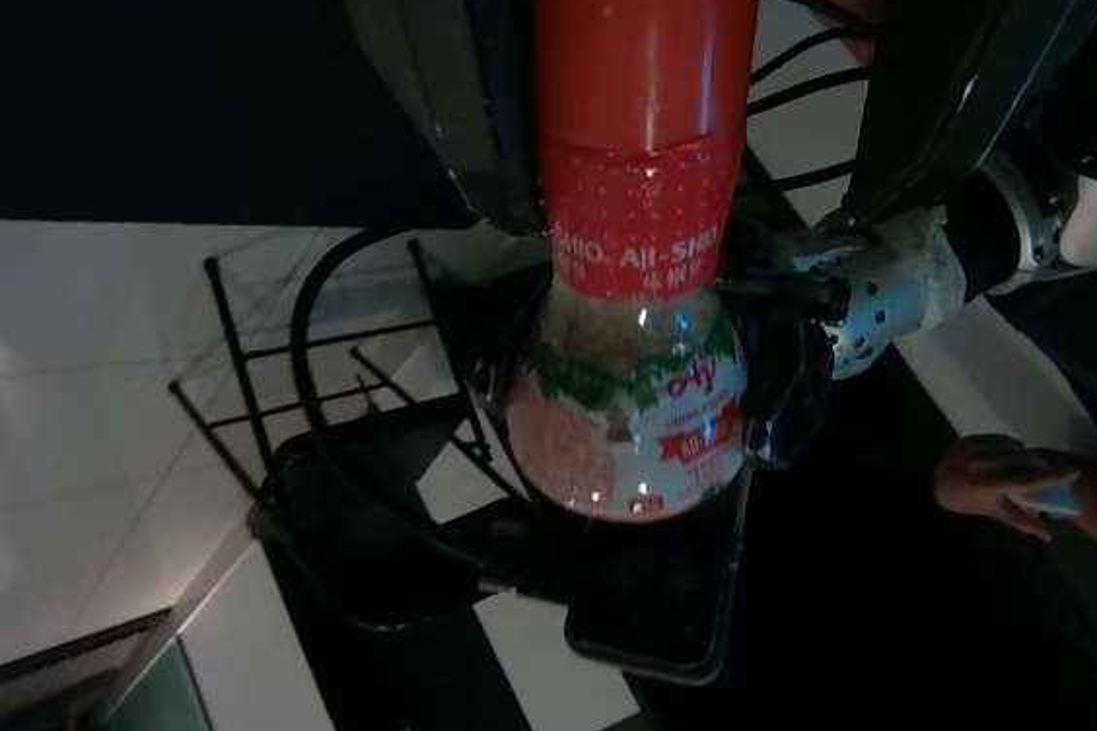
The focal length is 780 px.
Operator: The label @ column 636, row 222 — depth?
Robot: The label @ column 636, row 222 has a depth from the camera of 9.4 cm.
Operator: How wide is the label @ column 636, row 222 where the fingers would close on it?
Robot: The breadth of the label @ column 636, row 222 is about 2.3 cm.
